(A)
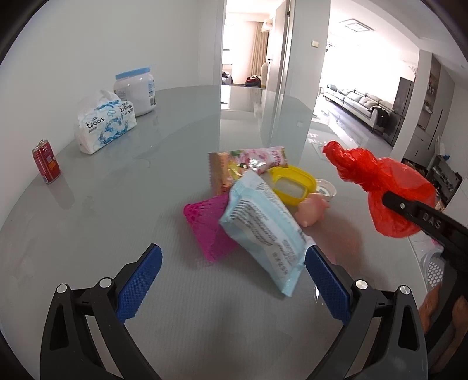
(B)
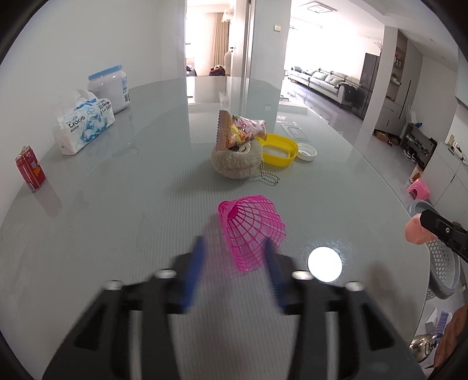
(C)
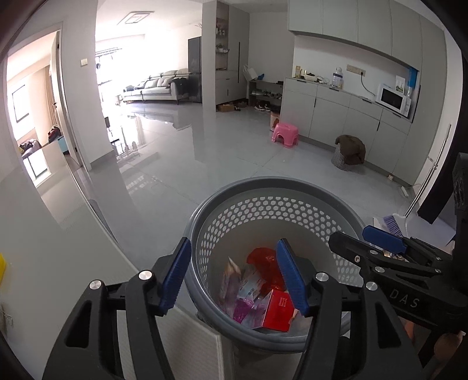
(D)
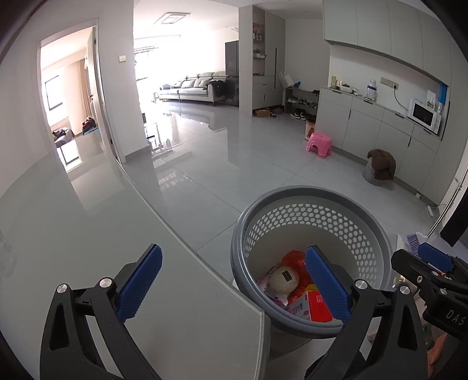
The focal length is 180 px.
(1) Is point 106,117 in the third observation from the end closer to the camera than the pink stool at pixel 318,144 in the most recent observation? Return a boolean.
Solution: True
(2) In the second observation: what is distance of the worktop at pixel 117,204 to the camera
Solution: 0.194 meters
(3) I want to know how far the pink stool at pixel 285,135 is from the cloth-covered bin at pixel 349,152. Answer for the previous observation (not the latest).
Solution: 0.799 meters
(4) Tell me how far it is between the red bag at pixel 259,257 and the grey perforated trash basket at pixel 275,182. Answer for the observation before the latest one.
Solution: 0.169 meters
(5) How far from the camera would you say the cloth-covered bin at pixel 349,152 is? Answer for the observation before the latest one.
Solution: 1.562 meters
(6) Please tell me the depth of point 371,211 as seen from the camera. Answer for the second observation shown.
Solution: 0.208 meters
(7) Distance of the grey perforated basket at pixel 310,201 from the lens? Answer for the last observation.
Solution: 0.330 meters
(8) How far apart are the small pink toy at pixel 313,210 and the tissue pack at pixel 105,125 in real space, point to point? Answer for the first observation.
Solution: 0.445 meters
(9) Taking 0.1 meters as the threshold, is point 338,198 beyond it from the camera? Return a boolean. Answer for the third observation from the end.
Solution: True
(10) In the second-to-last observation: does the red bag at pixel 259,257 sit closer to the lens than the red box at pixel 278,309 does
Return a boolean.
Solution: False
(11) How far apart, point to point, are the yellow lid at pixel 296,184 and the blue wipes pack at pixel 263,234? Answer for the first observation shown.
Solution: 0.152 meters
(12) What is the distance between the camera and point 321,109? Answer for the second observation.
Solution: 3.072 meters
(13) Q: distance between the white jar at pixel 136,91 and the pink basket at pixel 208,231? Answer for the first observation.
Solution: 0.511 meters
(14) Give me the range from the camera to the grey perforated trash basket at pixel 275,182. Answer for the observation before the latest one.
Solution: 0.300 meters
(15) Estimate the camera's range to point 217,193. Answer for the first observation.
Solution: 0.174 meters
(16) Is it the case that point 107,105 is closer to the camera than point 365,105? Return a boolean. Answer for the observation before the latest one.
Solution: False
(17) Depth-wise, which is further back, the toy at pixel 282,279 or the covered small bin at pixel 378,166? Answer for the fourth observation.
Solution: The covered small bin
